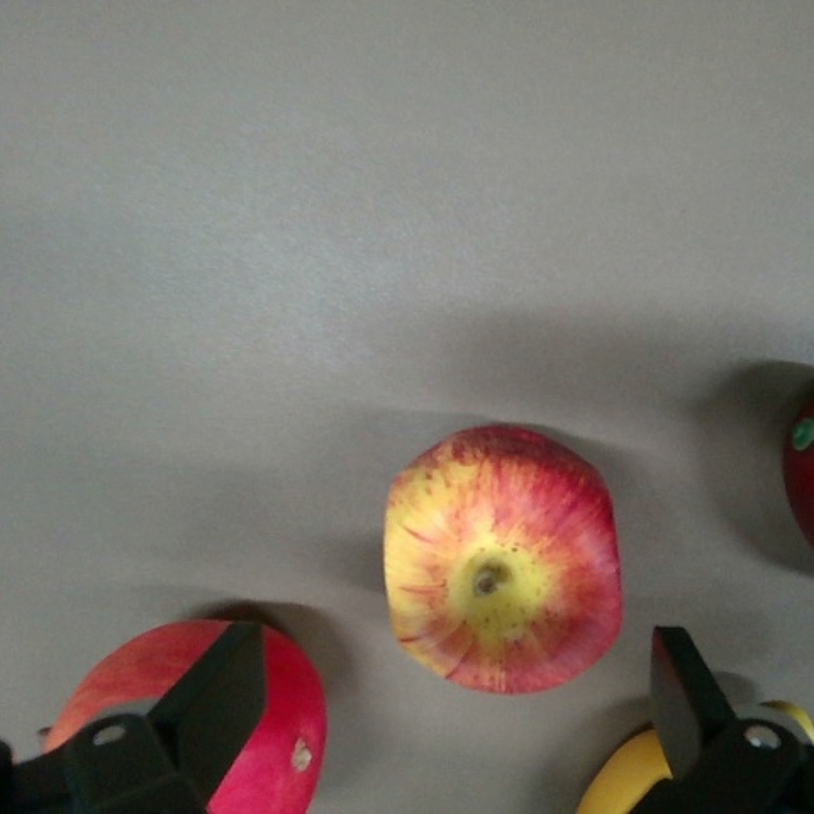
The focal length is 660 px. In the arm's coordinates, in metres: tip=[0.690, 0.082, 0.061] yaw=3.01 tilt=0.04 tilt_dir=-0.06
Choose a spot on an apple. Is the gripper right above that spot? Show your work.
Apple: pixel (504, 558)
Going straight down, the gripper lands at: (458, 658)
Offset right in the picture ≈ 0.012 m
Offset up in the picture ≈ 0.025 m
Picture right, in the arm's axes = (cos(yaw), sin(yaw)) = (cos(3.01), sin(3.01)) = (-0.991, 0.131)
Picture up, in the arm's axes = (-sin(yaw), cos(yaw)) = (-0.131, -0.991)
Move = offset right × picture right + offset up × picture up = 0.012 × (-0.991, 0.131) + 0.025 × (-0.131, -0.991) = (-0.015, -0.023) m
Target = tip + move = (0.690, 0.082) + (-0.015, -0.023) = (0.675, 0.059) m
Distance to move = √((-0.015)² + (-0.023)²) = 0.027 m
Lined up (within 0.02 m)? 0.027 ≥ 0.02, so no
